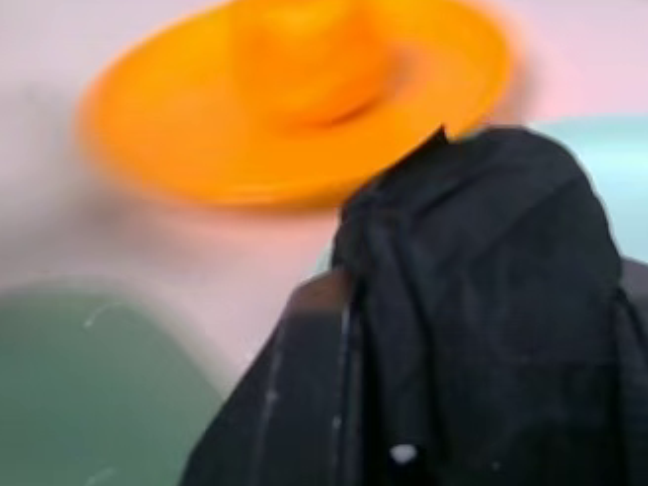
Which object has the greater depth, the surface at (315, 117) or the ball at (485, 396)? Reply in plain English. The surface at (315, 117) is further.
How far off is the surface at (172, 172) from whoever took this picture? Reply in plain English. Maybe 32.7 cm.
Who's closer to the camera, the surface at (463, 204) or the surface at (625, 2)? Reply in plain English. Looks like the surface at (463, 204).
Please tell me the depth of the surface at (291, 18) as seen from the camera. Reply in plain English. Somewhere near 32.3 cm.
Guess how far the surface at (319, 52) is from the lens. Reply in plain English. I'd estimate 32.6 cm.
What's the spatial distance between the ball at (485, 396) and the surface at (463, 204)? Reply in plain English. roughly 2.4 cm
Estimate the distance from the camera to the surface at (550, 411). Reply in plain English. About 6.8 cm from the camera.
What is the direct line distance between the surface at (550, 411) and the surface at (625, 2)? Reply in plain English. They're about 38.6 cm apart.
